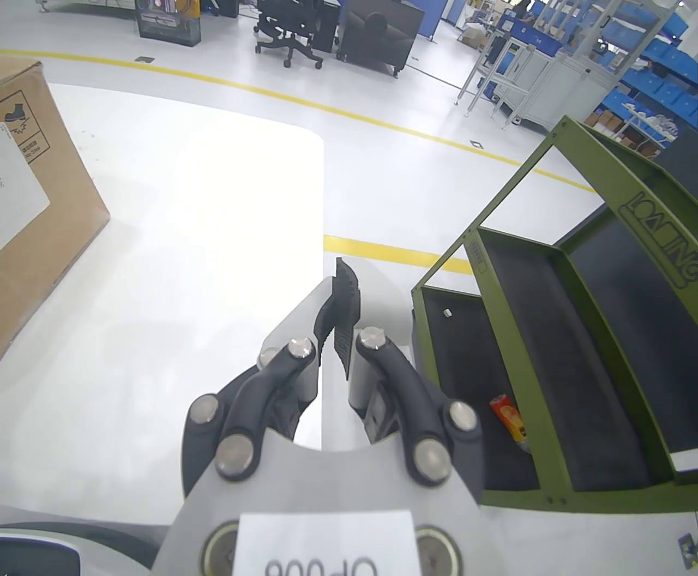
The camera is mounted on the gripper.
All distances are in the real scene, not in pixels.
### Q: distance between the spot at pixel (x=357, y=109) and the spot at pixel (x=532, y=36)?
Just about 1961 millimeters.

### Need the closer of the spot at pixel (x=163, y=340) and the spot at pixel (x=230, y=147) to the camera.
The spot at pixel (x=163, y=340) is closest.

### If I'm looking through this camera, how far away is the spot at pixel (x=468, y=348)?
947 millimeters or so.

### Tell me which of the spot at pixel (x=532, y=36) and the spot at pixel (x=228, y=170) sits nearer to the lens.
The spot at pixel (x=228, y=170) is closest.

### Depth to the spot at pixel (x=511, y=57), please.
Maybe 2893 millimeters.

### Report the depth value at the spot at pixel (x=357, y=109).
It's roughly 2187 millimeters from the lens.

